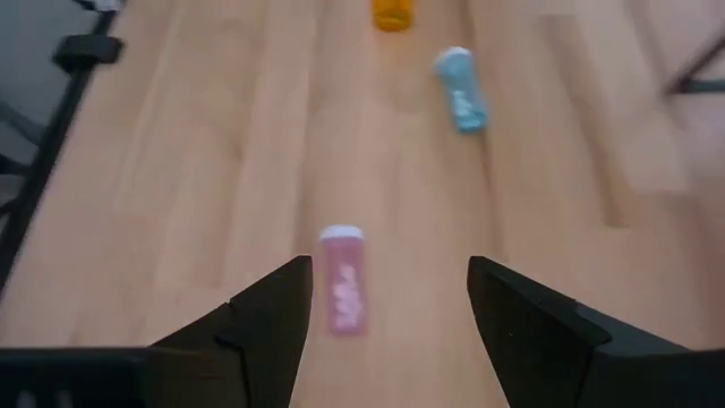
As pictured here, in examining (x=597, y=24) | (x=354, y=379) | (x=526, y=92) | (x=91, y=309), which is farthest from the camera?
(x=597, y=24)

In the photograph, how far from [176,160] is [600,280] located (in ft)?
1.010

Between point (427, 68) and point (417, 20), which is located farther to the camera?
point (417, 20)

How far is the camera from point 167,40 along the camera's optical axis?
0.335 metres

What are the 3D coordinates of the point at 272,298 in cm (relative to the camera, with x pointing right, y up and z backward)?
(-1.8, -1.9, -7.6)

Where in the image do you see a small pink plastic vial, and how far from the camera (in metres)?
(342, 281), 0.233 metres

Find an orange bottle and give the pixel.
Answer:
(393,13)

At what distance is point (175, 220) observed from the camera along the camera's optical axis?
26.0 centimetres

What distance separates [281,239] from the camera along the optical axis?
250 mm

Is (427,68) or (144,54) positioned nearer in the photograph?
(427,68)

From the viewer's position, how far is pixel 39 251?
256 millimetres

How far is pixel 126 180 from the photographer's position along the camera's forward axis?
10.86 inches

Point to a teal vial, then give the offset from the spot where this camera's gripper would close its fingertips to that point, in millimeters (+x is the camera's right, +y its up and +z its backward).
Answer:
(461, 88), offset (66, 107, -169)

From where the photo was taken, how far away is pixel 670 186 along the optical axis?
0.251m

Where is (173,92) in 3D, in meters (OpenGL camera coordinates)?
(-0.158, 0.096, -0.309)

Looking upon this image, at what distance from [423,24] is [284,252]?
234mm

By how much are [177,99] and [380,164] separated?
18.1cm

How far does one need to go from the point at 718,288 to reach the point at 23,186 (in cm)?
48.5

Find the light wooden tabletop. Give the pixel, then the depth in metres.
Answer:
(171,170), 0.277 metres

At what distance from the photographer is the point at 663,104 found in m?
0.279

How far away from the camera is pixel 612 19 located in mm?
317
